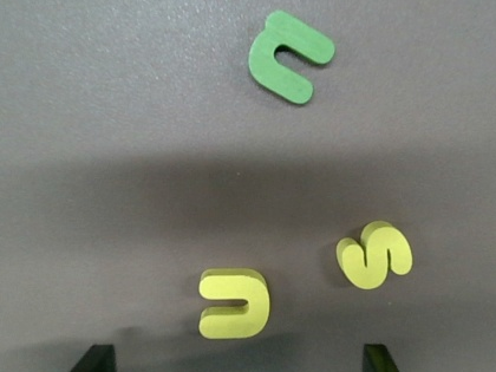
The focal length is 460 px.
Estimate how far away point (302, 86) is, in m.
0.15
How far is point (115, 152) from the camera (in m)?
0.15
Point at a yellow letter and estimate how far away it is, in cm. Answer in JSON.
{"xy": [234, 321], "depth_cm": 16.0}
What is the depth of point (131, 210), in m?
0.16
